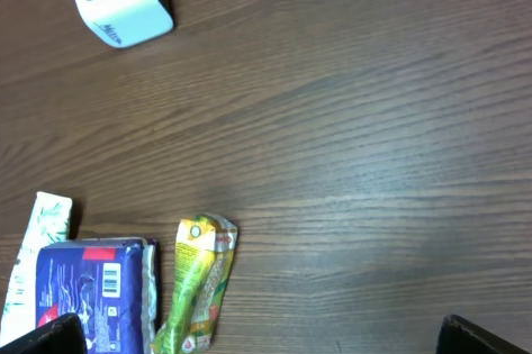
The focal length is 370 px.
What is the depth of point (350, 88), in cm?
35.9
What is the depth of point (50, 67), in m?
0.480
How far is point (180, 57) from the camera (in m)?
0.420
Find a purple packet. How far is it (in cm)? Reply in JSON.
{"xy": [96, 273], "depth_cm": 36.8}
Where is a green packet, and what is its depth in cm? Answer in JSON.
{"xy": [206, 241], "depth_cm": 33.3}
